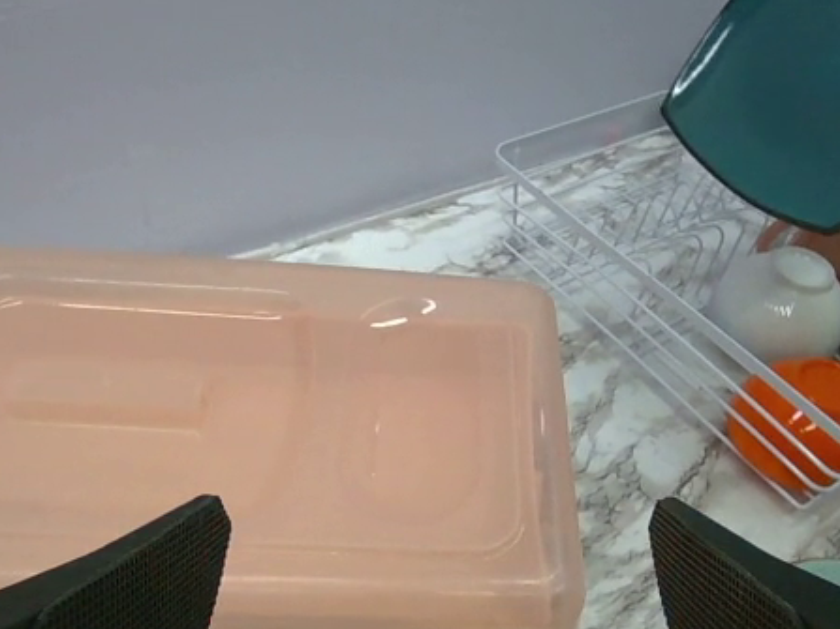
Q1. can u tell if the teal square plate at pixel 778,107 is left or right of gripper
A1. right

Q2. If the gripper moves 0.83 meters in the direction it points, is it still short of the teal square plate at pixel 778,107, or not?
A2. No.

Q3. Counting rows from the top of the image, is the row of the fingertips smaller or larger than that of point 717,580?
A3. Smaller.

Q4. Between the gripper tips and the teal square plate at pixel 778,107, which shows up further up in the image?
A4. The teal square plate at pixel 778,107.

